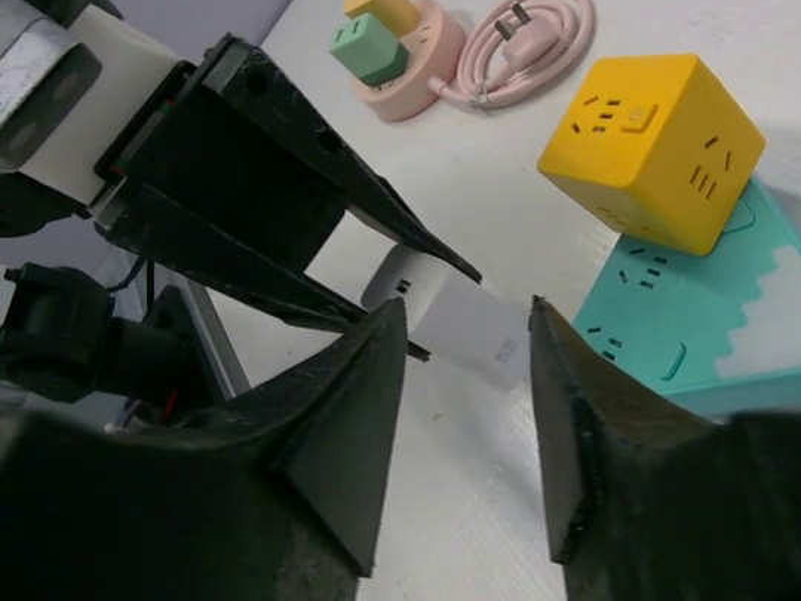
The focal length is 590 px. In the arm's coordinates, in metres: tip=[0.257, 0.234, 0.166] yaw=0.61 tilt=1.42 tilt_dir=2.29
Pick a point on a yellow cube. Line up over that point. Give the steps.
Yellow cube: at (654, 147)
Going straight down, the gripper lands at: (682, 423)
Gap right in the picture ≈ 0.037 m, after correcting for the viewing angle (in raw pixels, the point is left of the landing spot)
Gap up in the picture ≈ 0.077 m
Picture right, in the arm's axes = (cos(yaw), sin(yaw)) = (cos(0.61), sin(0.61)) = (0.820, 0.573)
Picture up, in the arm's axes = (-sin(yaw), cos(yaw)) = (-0.573, 0.820)
Move = gap right × picture right + gap up × picture up = 0.037 × (0.820, 0.573) + 0.077 × (-0.573, 0.820) = (-0.014, 0.084) m
Target = tip + move = (0.257, 0.234) + (-0.014, 0.084) = (0.243, 0.318) m
Length of the move = √((-0.014)² + 0.084²) = 0.085 m
Already lined up (within 0.02 m)? 0.085 ≥ 0.02, so no
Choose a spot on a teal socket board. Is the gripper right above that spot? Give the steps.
Teal socket board: at (743, 327)
Going straight down, the gripper lands at: (682, 423)
Gap right in the picture ≈ 0.043 m
Gap up in the picture ≈ 0.023 m
Picture right, in the arm's axes = (cos(yaw), sin(yaw)) = (cos(0.61), sin(0.61)) = (0.820, 0.573)
Picture up, in the arm's axes = (-sin(yaw), cos(yaw)) = (-0.573, 0.820)
Move = gap right × picture right + gap up × picture up = 0.043 × (0.820, 0.573) + 0.023 × (-0.573, 0.820) = (0.022, 0.043) m
Target = tip + move = (0.257, 0.234) + (0.022, 0.043) = (0.279, 0.277) m
Length of the move = √(0.022² + 0.043²) = 0.048 m
Lined up (within 0.02 m)? 0.048 ≥ 0.02, so no
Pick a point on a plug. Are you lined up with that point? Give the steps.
Plug: at (528, 40)
Going straight down, the gripper lands at: (682, 423)
Gap right in the picture ≈ -0.046 m
Gap up in the picture ≈ 0.234 m
Picture right, in the arm's axes = (cos(yaw), sin(yaw)) = (cos(0.61), sin(0.61)) = (0.820, 0.573)
Picture up, in the arm's axes = (-sin(yaw), cos(yaw)) = (-0.573, 0.820)
Move = gap right × picture right + gap up × picture up = -0.046 × (0.820, 0.573) + 0.234 × (-0.573, 0.820) = (-0.172, 0.166) m
Target = tip + move = (0.257, 0.234) + (-0.172, 0.166) = (0.085, 0.400) m
Length of the move = √((-0.172)² + 0.166²) = 0.239 m
Lined up (within 0.02 m)? 0.239 ≥ 0.02, so no
